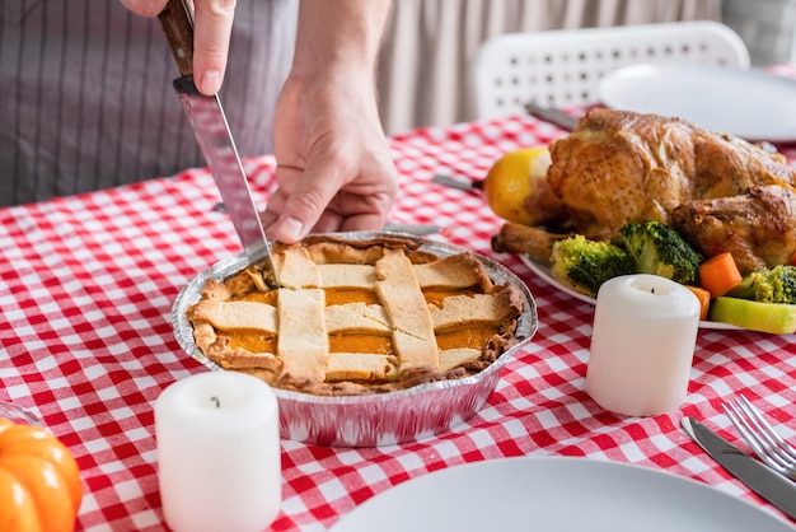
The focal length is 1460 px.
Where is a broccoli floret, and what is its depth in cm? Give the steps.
Position in the image: (660, 251)
Edges: (621, 229), (698, 273)
Size in the image = √((698 - 621)² + (273 - 229)²) = 89 px
Physical size ≈ 5.8 cm
Distance = focal length · physical size / size in the image = 1460 · 5.8 / 89 = 95.1 cm
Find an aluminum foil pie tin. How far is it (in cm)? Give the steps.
Position in the image: (373, 407)
Edges: (179, 344), (495, 385)
Size in the image = √((495 - 179)² + (385 - 344)²) = 319 px
Physical size ≈ 18.0 cm
Distance = focal length · physical size / size in the image = 1460 · 18.0 / 319 = 82.4 cm
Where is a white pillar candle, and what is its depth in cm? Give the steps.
Position in the image: (642, 345)
Edges: (631, 415), (654, 275)
Size in the image = √((654 - 631)² + (415 - 275)²) = 142 px
Physical size ≈ 8.3 cm
Distance = focal length · physical size / size in the image = 1460 · 8.3 / 142 = 85.3 cm
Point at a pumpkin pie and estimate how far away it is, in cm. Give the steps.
Position in the image: (357, 316)
Edges: (192, 321), (520, 313)
Size in the image = √((520 - 192)² + (321 - 313)²) = 328 px
Physical size ≈ 20.1 cm
Distance = focal length · physical size / size in the image = 1460 · 20.1 / 328 = 89.5 cm
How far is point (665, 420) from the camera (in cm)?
86.7
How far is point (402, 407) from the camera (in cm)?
81.8
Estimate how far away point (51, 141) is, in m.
1.291
